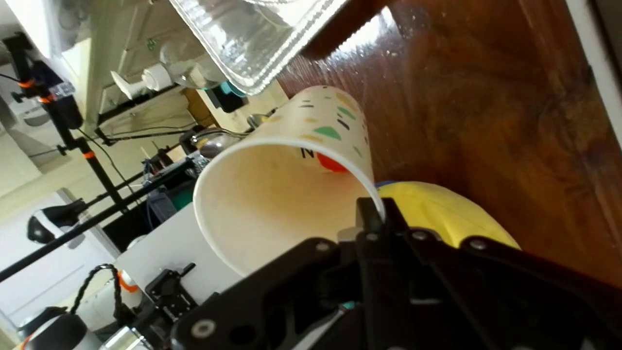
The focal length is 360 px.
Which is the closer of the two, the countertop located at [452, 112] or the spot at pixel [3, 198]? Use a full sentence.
Of the countertop located at [452, 112] and the spot at pixel [3, 198], the lower depth value goes to the countertop located at [452, 112].
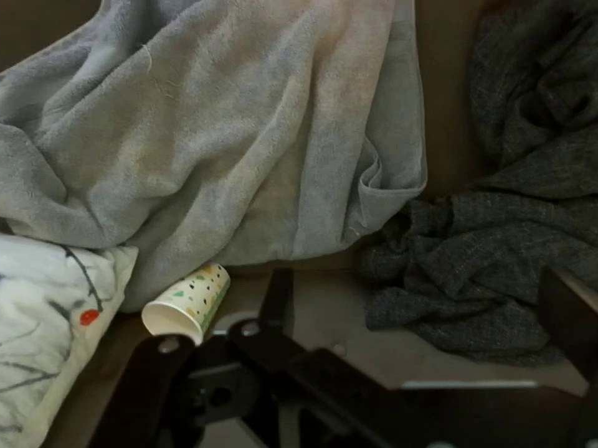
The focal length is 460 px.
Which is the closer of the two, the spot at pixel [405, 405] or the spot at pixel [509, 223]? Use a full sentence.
Of the spot at pixel [405, 405] and the spot at pixel [509, 223], the lower depth value goes to the spot at pixel [405, 405].
